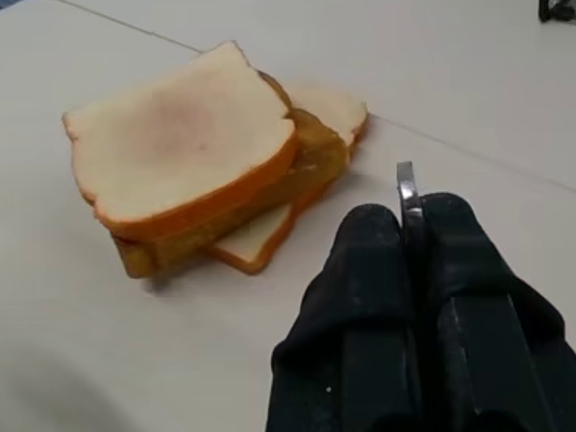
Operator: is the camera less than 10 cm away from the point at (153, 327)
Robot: No
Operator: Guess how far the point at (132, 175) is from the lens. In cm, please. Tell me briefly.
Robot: Roughly 29 cm from the viewpoint.
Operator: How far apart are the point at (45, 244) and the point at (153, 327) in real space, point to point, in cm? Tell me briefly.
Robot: My estimate is 10 cm.
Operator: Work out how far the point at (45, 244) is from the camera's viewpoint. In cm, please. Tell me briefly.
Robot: Depth: 33 cm.
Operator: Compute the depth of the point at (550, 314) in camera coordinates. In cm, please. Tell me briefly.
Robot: Maybe 7 cm.
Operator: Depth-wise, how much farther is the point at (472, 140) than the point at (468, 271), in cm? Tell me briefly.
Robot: The point at (472, 140) sits 25 cm further back.
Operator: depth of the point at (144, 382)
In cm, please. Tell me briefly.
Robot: 25 cm.
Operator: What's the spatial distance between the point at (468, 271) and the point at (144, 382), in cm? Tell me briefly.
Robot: I get 21 cm.
